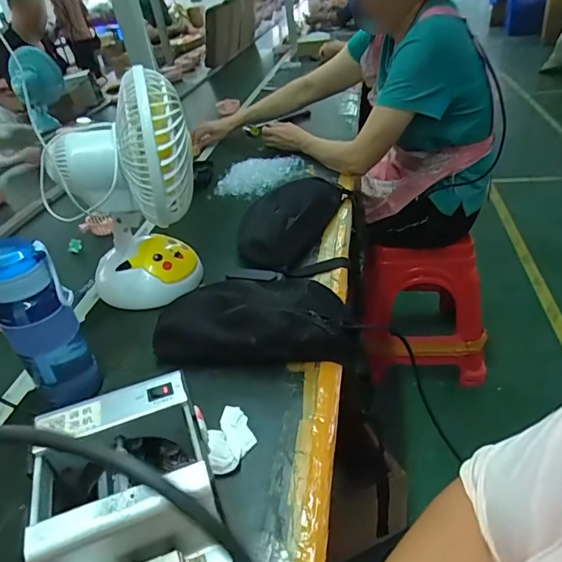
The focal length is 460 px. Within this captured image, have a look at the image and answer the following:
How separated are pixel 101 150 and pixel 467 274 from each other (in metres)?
0.963

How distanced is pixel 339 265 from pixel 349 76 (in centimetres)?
61.9

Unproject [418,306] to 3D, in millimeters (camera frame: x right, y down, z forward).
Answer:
(509, 96, 1707)

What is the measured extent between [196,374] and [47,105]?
1497mm

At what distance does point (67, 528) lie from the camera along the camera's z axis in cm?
29.9

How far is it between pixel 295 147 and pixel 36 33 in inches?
67.94

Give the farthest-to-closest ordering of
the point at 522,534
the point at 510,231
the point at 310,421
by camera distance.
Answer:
1. the point at 510,231
2. the point at 310,421
3. the point at 522,534

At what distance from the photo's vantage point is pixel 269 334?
56.3 centimetres

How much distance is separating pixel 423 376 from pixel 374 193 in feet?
1.947

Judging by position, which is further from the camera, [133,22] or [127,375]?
[133,22]

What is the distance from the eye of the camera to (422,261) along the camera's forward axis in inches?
48.64

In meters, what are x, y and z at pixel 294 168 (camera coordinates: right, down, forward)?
(0.030, -0.258, 1.058)

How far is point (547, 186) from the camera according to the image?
8.153ft

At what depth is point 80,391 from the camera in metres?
0.567

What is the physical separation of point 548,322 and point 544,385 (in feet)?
1.186

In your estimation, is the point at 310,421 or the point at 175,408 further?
the point at 310,421

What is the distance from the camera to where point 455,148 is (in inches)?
42.47

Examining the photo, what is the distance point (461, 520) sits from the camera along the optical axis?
0.346 metres

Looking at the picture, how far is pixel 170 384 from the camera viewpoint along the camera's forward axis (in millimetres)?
392

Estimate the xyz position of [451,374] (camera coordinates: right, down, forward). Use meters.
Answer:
(0.511, 0.281, 1.379)

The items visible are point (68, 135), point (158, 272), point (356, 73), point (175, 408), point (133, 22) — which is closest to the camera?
point (175, 408)

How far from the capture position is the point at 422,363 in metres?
1.369

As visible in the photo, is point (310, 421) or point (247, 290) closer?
point (310, 421)
